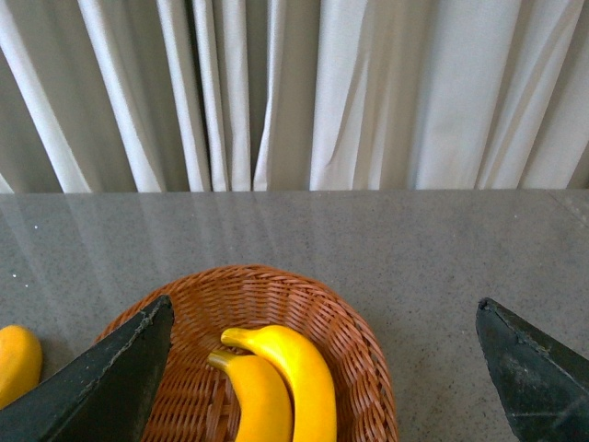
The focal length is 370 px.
Prompt: Which way is the banana @ (279, 344) from the fingertips, left or right, and how far?
Response: left 0.9 inches

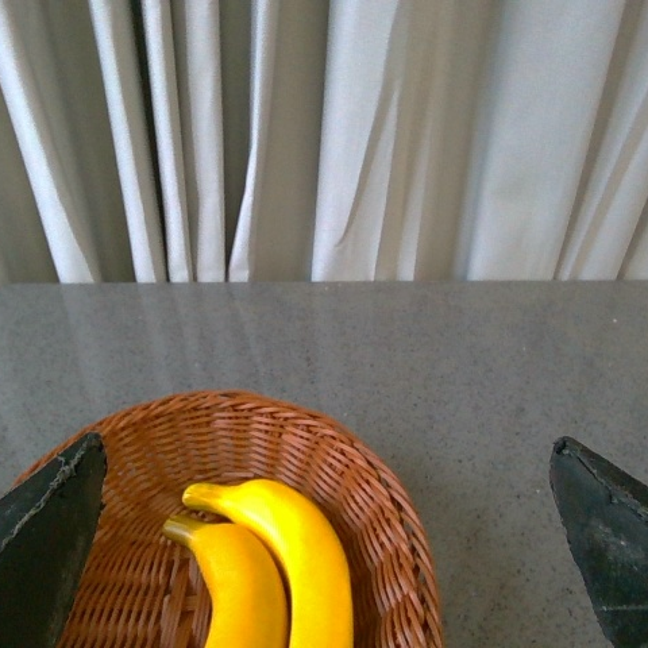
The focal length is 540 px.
Prompt: Which way is the wicker basket @ (141, 597) from the fingertips, left or right, and how far?
Response: left 3.6 inches

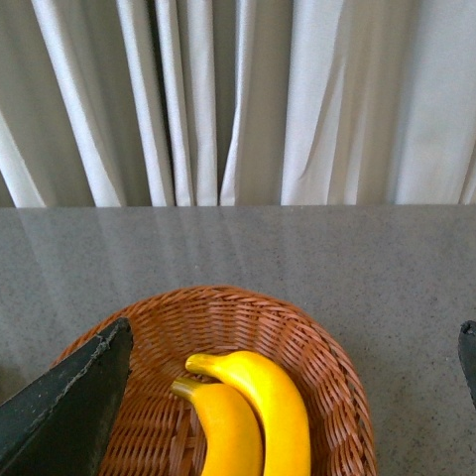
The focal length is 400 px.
Prompt: Which way is the wicker basket @ (158, 438) from the fingertips, left or right, and how far?
Response: left 3.6 inches

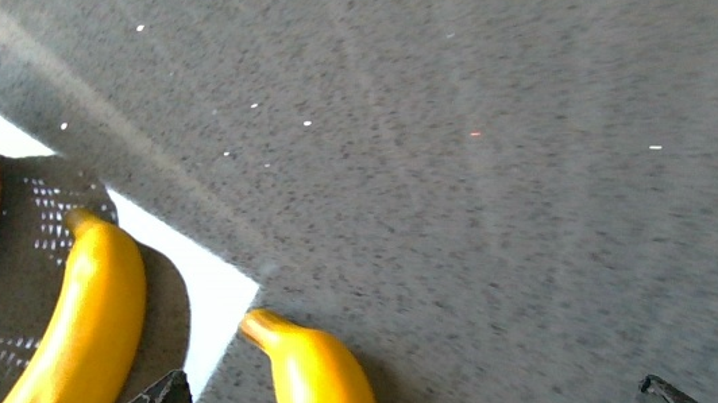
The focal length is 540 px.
Prompt: Which way is the banana @ (69, 384) from the fingertips, left or right, and how far?
Response: left 5.7 inches

